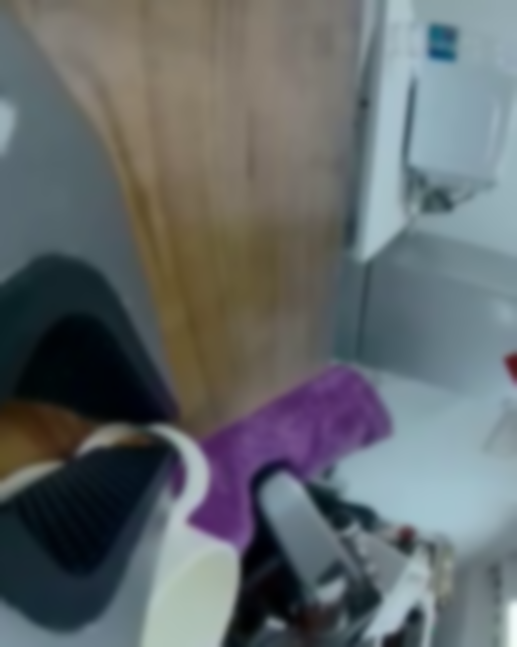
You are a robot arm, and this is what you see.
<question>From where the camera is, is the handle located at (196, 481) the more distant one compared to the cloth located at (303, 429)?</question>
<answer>nope</answer>
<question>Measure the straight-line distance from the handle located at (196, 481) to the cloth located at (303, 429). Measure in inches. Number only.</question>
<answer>2.3</answer>
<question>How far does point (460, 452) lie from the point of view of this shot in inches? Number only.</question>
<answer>61.7</answer>
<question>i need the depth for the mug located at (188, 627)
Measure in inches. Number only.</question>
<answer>3.7</answer>
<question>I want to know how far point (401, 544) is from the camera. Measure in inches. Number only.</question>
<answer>31.4</answer>
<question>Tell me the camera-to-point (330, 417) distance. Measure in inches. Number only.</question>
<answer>5.5</answer>
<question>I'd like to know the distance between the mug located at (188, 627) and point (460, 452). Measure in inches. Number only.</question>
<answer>86.0</answer>
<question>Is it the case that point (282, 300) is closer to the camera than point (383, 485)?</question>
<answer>yep</answer>
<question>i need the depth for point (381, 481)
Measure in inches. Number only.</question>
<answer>80.9</answer>
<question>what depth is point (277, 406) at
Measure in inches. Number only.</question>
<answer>5.8</answer>
